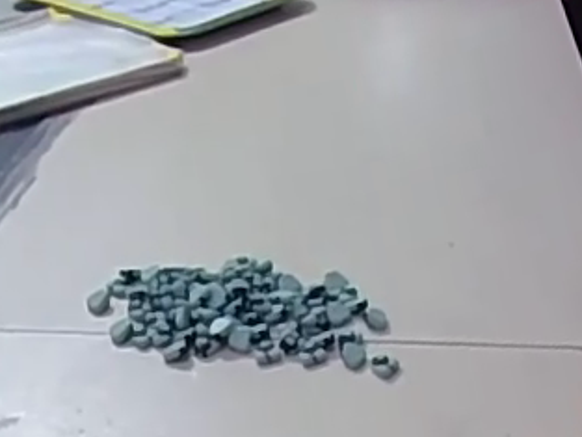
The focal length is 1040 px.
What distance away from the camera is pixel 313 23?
1009 millimetres

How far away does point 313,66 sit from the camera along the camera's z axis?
1.02m

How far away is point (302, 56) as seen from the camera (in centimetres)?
100.7

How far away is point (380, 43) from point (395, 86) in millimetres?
48

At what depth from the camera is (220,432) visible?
0.45 meters

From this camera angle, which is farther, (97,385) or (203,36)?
(203,36)

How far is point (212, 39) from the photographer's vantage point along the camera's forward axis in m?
0.92

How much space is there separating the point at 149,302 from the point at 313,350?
92 millimetres

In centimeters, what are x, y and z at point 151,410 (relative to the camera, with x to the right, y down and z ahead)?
(-6.2, 8.5, 46.7)

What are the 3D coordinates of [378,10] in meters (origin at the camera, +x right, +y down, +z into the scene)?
(0.090, -0.213, 1.058)

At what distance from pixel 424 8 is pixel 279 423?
693 mm

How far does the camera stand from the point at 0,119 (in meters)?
0.76

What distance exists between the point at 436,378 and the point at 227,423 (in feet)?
0.32

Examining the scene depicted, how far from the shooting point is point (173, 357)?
0.50m

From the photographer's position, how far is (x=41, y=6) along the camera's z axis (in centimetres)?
100.0

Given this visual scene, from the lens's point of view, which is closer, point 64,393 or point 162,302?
point 64,393

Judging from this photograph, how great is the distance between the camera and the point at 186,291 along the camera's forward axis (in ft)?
1.74

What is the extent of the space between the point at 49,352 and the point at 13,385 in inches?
1.15

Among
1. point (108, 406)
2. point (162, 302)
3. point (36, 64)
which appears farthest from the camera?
point (36, 64)

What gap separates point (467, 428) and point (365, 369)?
0.06 metres

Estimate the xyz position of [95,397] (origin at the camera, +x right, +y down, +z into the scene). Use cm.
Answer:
(-8.7, 8.0, 47.4)

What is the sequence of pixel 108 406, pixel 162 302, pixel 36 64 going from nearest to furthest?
1. pixel 108 406
2. pixel 162 302
3. pixel 36 64

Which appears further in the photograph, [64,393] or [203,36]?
[203,36]
